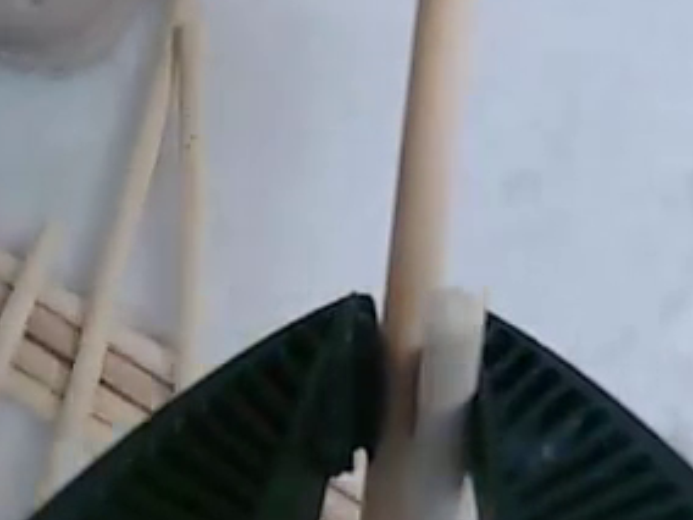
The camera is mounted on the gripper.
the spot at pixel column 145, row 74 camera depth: 24.1 centimeters.
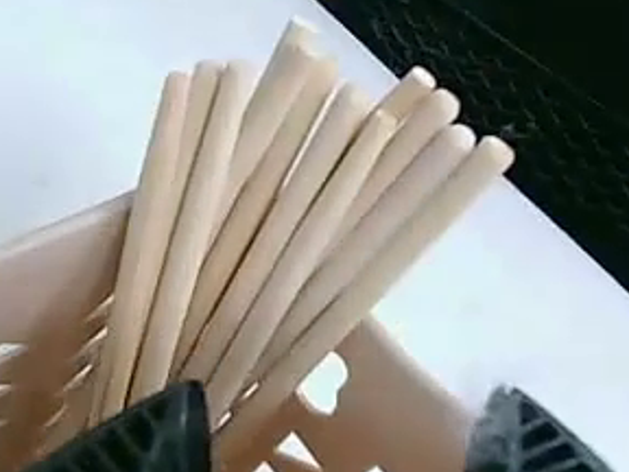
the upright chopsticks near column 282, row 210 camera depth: 16.4 centimeters.
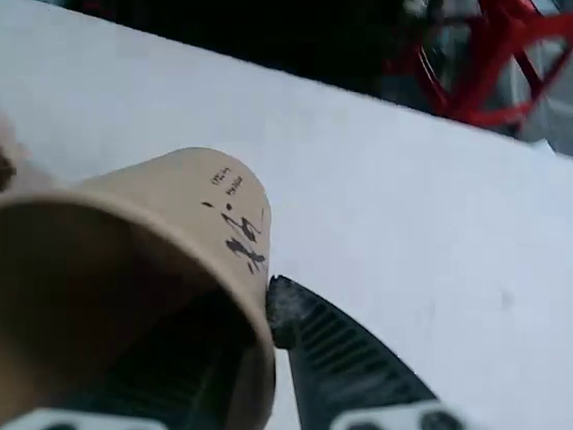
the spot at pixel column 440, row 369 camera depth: 36.2 centimeters.
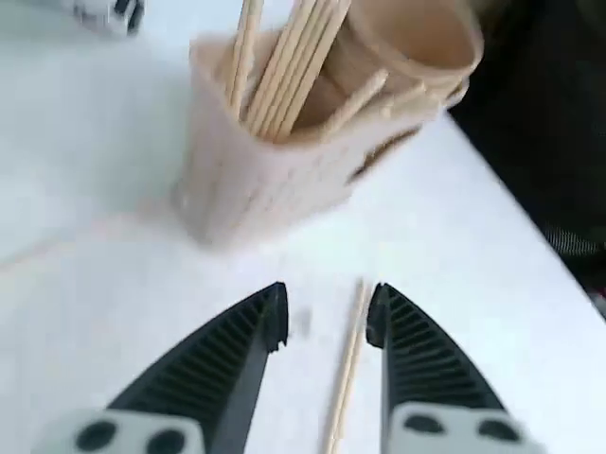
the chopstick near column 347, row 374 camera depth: 31.8 centimeters.
